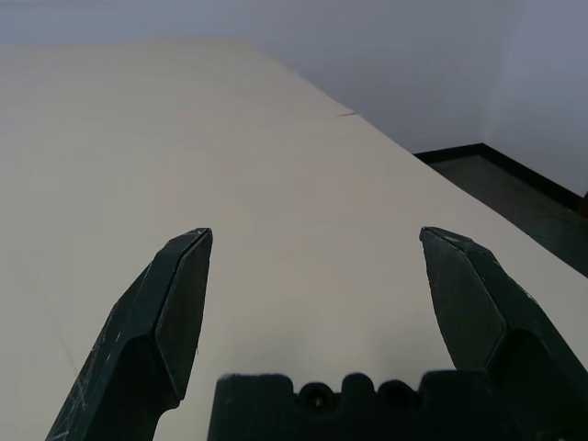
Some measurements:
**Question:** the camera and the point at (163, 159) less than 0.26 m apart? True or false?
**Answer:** false

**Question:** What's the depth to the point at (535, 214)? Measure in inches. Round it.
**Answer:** approximately 62 in

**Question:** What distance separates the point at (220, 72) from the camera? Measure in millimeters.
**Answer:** approximately 678 mm

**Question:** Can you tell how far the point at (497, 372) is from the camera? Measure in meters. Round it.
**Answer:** approximately 0.08 m

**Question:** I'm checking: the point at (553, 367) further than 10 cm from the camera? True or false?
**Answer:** false

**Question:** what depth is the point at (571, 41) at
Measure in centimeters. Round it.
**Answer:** approximately 131 cm

